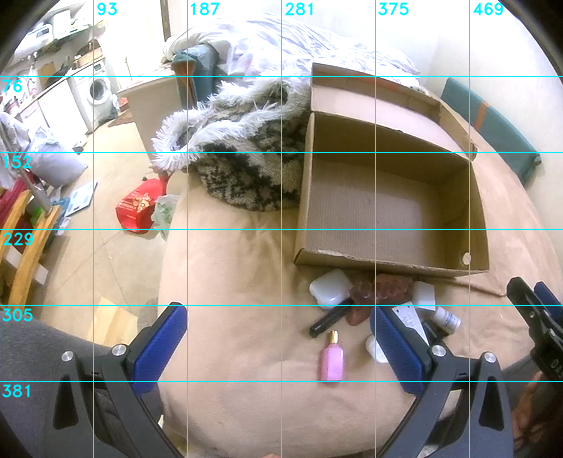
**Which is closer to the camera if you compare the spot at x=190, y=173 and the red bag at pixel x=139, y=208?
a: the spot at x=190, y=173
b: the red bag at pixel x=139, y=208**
a: the spot at x=190, y=173

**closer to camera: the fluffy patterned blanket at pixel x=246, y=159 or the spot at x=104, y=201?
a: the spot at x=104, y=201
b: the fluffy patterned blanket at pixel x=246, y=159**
b: the fluffy patterned blanket at pixel x=246, y=159

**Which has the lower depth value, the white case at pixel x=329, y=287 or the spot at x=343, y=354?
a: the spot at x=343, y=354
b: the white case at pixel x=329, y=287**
a: the spot at x=343, y=354

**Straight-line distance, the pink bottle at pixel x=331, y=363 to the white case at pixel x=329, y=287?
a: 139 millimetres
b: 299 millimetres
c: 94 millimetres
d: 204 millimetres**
c: 94 millimetres

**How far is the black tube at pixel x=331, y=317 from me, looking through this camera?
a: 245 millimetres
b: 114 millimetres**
a: 245 millimetres

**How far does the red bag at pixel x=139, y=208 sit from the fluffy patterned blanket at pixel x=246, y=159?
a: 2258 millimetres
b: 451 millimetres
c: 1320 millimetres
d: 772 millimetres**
d: 772 millimetres

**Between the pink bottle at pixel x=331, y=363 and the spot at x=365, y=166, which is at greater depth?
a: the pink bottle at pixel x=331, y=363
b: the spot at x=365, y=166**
b: the spot at x=365, y=166

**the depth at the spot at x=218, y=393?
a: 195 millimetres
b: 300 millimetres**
a: 195 millimetres

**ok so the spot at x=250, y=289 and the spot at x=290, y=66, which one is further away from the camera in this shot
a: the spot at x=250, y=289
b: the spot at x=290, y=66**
b: the spot at x=290, y=66

